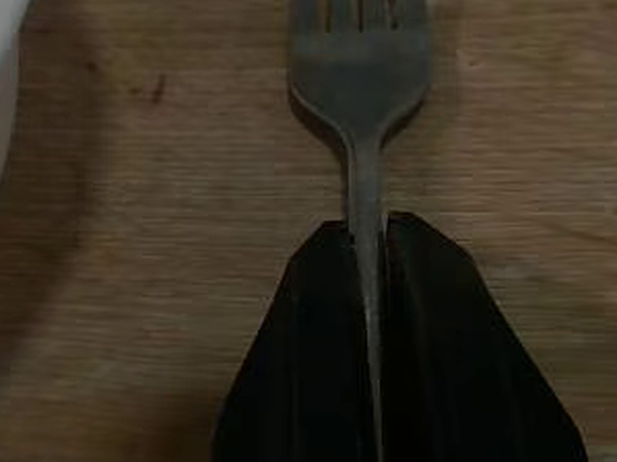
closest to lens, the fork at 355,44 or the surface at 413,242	the surface at 413,242
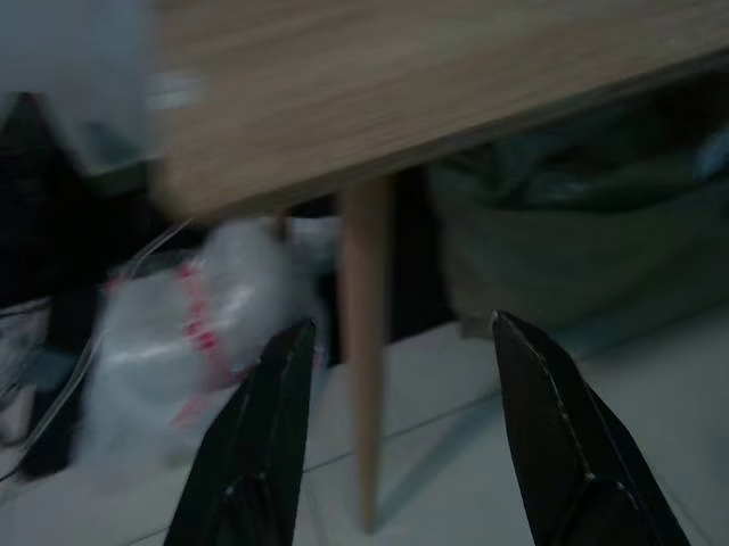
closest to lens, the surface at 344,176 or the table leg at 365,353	the surface at 344,176
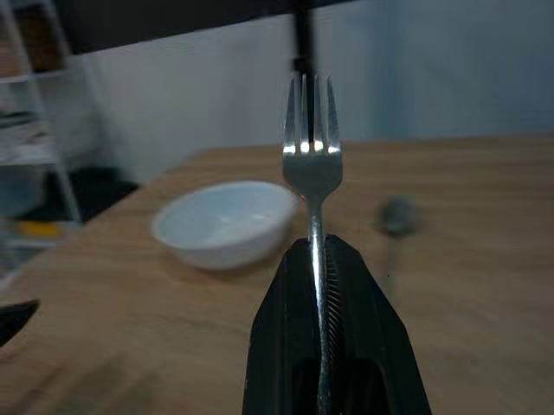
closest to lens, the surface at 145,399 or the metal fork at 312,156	the metal fork at 312,156
